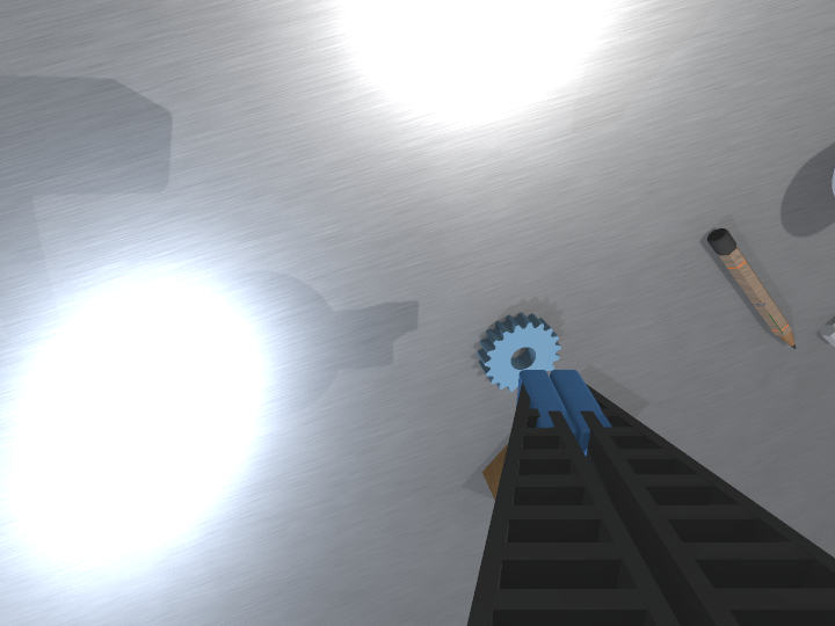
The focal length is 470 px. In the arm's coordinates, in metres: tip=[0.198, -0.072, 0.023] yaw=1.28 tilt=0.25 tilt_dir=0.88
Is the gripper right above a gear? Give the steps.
Gear: at (513, 340)
Going straight down, the gripper lands at: (462, 280)
Offset right in the picture ≈ 0.020 m
Offset up in the picture ≈ -0.025 m
Picture right, in the arm's axes = (cos(yaw), sin(yaw)) = (cos(1.28), sin(1.28)) = (0.287, 0.958)
Picture up, in the arm's axes = (-sin(yaw), cos(yaw)) = (-0.958, 0.287)
Move = offset right × picture right + offset up × picture up = 0.020 × (0.287, 0.958) + (-0.025) × (-0.958, 0.287) = (0.030, 0.012) m
New position = tip + move = (0.198, -0.072) + (0.030, 0.012) = (0.228, -0.060) m
Length of the move = √(0.030² + 0.012²) = 0.032 m
Lined up (within 0.02 m)? 0.032 ≥ 0.02, so no
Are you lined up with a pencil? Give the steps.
Pencil: at (750, 283)
Going straight down, the gripper lands at: (462, 280)
Offset right in the picture ≈ 0.135 m
Offset up in the picture ≈ -0.013 m
Picture right, in the arm's axes = (cos(yaw), sin(yaw)) = (cos(1.28), sin(1.28)) = (0.287, 0.958)
Picture up, in the arm's axes = (-sin(yaw), cos(yaw)) = (-0.958, 0.287)
Move = offset right × picture right + offset up × picture up = 0.135 × (0.287, 0.958) + (-0.013) × (-0.958, 0.287) = (0.051, 0.126) m
New position = tip + move = (0.198, -0.072) + (0.051, 0.126) = (0.249, 0.054) m
Length of the move = √(0.051² + 0.126²) = 0.136 m
Lined up (within 0.02 m)? 0.136 ≥ 0.02, so no
